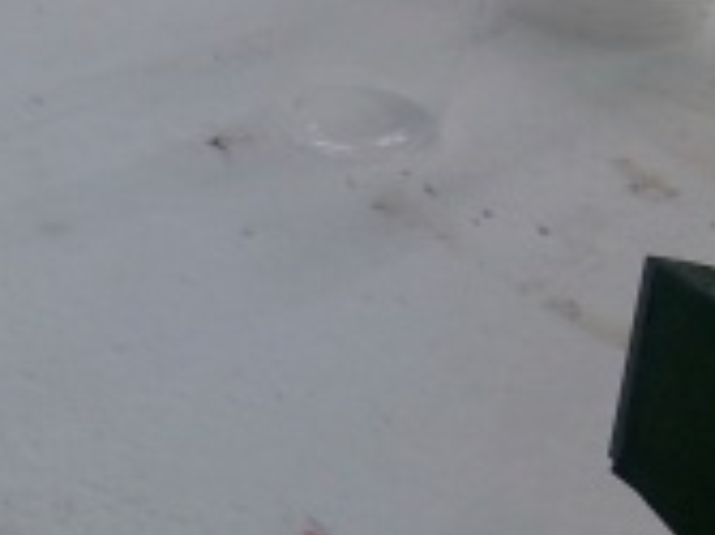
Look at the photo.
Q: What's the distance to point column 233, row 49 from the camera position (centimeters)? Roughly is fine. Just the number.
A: 31
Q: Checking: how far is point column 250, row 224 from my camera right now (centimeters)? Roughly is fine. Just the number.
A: 23
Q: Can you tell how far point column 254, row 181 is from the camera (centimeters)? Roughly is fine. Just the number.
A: 25
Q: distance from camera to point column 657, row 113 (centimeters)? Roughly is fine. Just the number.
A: 31
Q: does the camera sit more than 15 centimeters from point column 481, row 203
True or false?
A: true
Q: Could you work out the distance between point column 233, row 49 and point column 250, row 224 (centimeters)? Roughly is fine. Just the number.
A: 11
